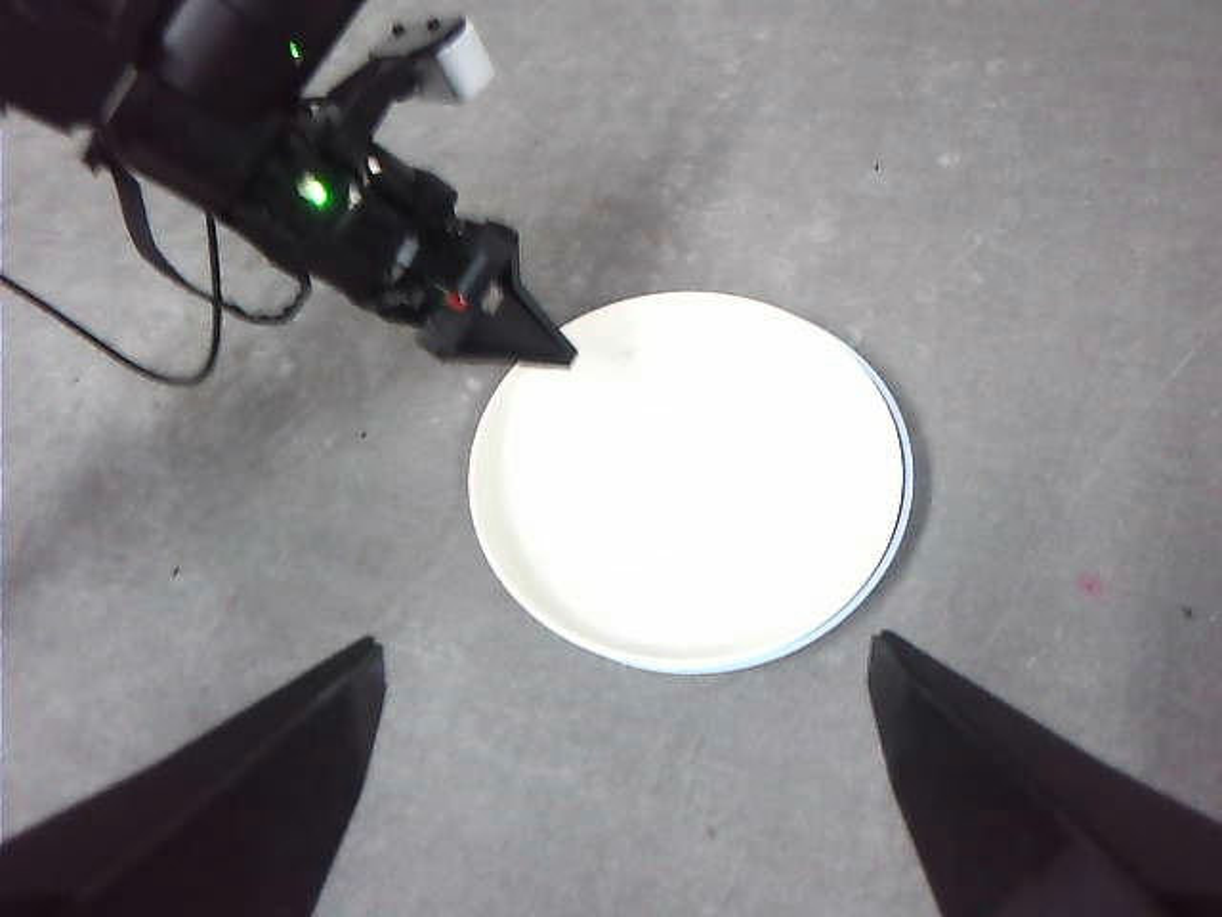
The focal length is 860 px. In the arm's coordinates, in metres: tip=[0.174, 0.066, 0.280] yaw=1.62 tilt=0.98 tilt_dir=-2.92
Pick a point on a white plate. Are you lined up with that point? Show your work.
White plate: pixel (690, 480)
Going straight down, the gripper lands at: (789, 899)
Error right in the image ≈ -0.028 m
Error up in the image ≈ 0.185 m
Image right, in the arm's axes = (cos(yaw), sin(yaw)) = (cos(1.62), sin(1.62)) = (-0.049, 0.999)
Image up, in the arm's axes = (-sin(yaw), cos(yaw)) = (-0.999, -0.049)
Move = error right × image right + error up × image up = -0.028 × (-0.049, 0.999) + 0.185 × (-0.999, -0.049) = (-0.183, -0.037) m
New position = tip + move = (0.174, 0.066) + (-0.183, -0.037) = (-0.009, 0.029) m
Length of the move = √((-0.183)² + (-0.037)²) = 0.187 m
Lined up (within 0.02 m)? 0.187 ≥ 0.02, so no
